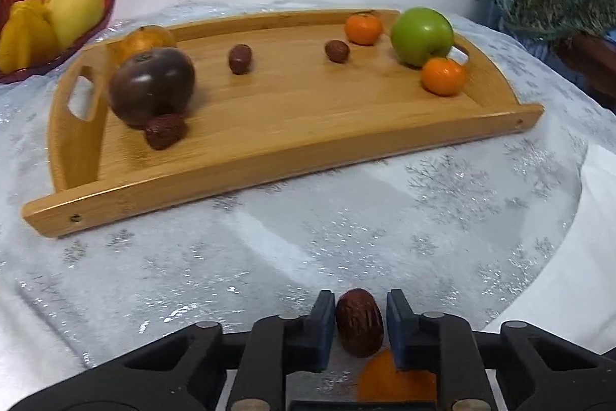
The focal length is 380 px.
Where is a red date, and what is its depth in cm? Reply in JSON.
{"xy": [359, 328], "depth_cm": 14.3}
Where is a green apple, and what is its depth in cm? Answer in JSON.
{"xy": [422, 36], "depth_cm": 30.8}
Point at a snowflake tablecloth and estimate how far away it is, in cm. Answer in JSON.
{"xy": [416, 213], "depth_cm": 22.0}
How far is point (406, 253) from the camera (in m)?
0.200
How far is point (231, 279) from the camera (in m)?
0.172
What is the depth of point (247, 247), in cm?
18.6
